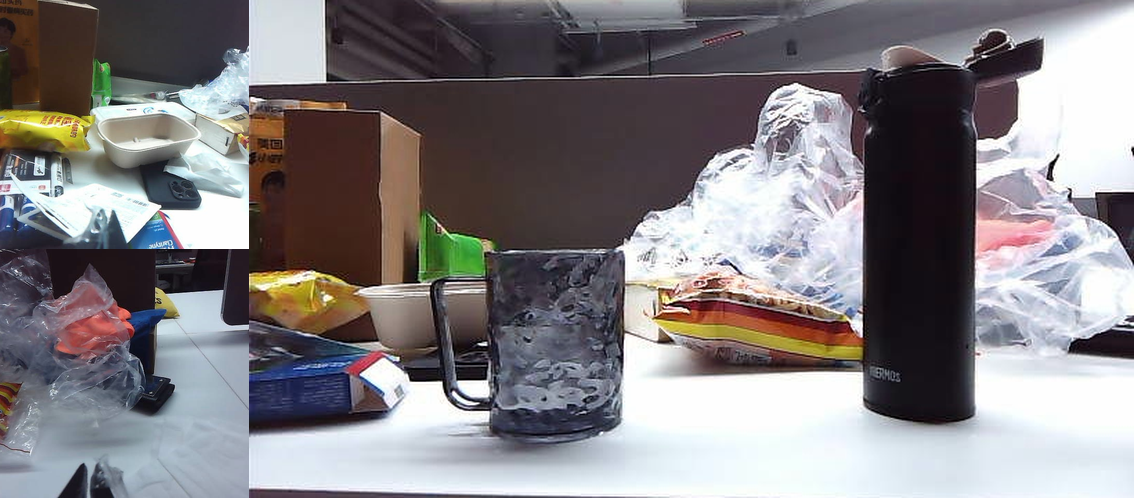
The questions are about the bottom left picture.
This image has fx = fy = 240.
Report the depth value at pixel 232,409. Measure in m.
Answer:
~0.397 m.
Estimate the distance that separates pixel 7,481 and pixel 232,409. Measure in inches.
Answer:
~13.7 in.
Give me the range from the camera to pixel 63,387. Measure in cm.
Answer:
~33.8 cm.
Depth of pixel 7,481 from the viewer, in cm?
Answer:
~28.4 cm.
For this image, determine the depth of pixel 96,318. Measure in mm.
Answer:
~369 mm.
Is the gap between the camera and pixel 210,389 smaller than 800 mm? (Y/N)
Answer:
Y.
